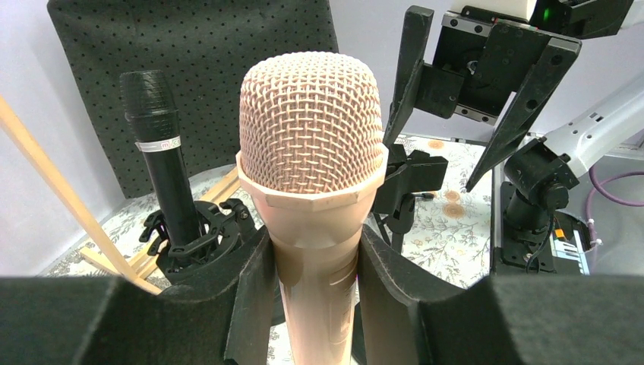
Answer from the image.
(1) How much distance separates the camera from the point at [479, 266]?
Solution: 20.0 inches
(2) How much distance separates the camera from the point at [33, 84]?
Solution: 20.2 inches
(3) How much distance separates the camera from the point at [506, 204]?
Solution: 23.2 inches
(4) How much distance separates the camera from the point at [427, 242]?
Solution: 21.7 inches
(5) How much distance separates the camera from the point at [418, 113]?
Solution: 32.3 inches
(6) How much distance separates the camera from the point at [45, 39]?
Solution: 20.3 inches
